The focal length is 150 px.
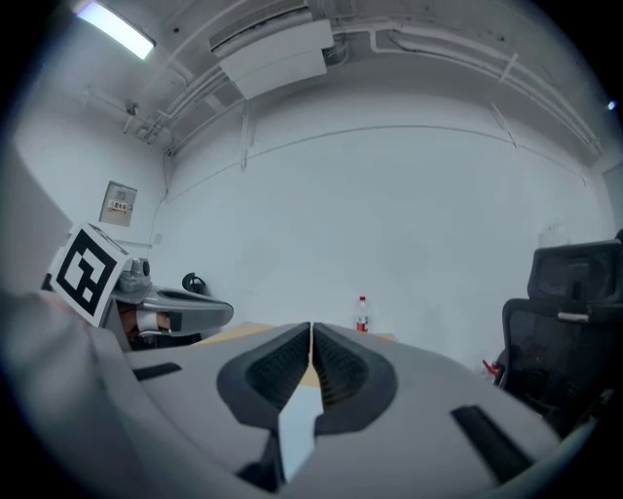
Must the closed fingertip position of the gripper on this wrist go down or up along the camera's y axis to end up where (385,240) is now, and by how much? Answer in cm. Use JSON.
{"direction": "up", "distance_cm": 10.5}

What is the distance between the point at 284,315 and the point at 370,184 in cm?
100.1

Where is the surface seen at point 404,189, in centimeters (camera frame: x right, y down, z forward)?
(55.1, -36.5, 77.7)

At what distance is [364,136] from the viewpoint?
2.877ft

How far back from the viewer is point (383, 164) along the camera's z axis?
82.6 cm

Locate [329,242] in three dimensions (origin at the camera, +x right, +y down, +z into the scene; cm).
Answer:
(9.3, -4.3, 87.4)

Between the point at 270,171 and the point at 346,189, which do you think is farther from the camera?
the point at 270,171

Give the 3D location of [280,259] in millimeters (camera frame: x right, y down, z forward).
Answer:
(-220, 69, 954)

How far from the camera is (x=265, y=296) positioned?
961 millimetres

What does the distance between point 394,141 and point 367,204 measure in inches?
21.27

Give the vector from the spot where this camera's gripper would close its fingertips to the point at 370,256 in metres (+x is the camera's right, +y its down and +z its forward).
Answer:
(0.326, -0.011, 0.693)

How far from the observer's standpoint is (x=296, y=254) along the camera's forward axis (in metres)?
0.925

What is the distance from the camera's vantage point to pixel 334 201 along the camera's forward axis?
0.890m

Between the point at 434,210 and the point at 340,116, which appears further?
the point at 340,116

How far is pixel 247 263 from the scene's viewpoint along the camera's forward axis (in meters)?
1.029

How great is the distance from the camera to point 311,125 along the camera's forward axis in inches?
39.88

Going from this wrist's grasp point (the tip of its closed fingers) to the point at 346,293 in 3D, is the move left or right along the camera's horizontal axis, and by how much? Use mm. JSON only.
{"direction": "right", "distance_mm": 191}

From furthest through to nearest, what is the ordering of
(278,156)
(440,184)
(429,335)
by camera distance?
(278,156)
(440,184)
(429,335)

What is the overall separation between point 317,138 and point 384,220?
31.59 inches

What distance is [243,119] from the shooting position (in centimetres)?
116.7

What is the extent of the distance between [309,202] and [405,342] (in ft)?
3.436

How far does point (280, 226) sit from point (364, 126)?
991 mm

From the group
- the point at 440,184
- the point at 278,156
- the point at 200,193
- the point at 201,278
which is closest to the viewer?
the point at 440,184

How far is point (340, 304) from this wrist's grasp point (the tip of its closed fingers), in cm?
77.7

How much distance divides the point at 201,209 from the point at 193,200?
0.252 metres

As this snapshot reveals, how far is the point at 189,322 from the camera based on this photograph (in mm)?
114

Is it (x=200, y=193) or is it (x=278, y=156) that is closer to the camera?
(x=278, y=156)
